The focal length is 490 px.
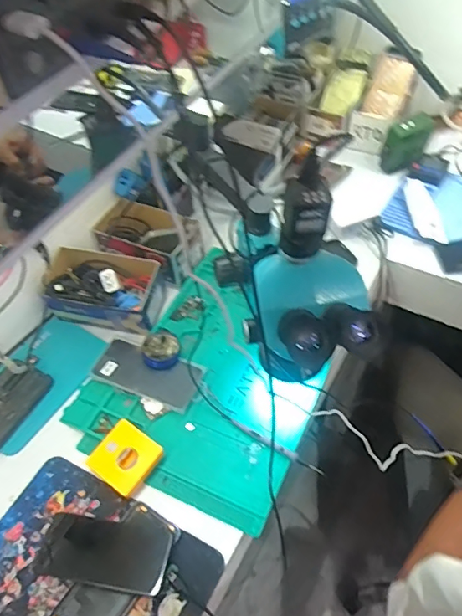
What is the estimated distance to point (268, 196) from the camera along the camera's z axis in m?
0.697

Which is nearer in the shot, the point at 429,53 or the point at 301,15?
the point at 301,15

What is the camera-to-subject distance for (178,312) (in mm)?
856

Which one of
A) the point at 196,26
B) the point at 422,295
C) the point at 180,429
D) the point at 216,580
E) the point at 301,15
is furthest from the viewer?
the point at 196,26

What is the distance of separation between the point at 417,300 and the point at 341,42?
63.2 centimetres

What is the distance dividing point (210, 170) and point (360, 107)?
0.504 m

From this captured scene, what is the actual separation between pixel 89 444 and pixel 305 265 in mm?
424

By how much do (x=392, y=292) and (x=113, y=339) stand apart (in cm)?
52.8

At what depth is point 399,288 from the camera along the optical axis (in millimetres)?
939

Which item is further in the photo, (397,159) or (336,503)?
(336,503)

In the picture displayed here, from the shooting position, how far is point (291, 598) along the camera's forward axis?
125.8cm

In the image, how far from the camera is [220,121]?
42.17 inches

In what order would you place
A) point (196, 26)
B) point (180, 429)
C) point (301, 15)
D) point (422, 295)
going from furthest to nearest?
point (196, 26), point (422, 295), point (301, 15), point (180, 429)

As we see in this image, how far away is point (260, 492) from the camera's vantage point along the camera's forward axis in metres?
0.666

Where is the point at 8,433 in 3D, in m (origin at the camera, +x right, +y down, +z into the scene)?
(-0.332, 0.187, 0.735)

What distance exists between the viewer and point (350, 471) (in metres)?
1.335

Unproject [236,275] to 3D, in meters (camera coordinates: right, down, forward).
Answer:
(0.008, -0.046, 0.708)

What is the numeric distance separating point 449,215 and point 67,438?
80.1 cm

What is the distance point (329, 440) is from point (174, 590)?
897 mm

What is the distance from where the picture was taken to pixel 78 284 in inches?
32.84

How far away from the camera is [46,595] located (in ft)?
1.990

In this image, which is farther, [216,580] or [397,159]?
[397,159]

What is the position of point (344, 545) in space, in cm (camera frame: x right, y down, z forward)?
(29.1, 60.9, 126.3)
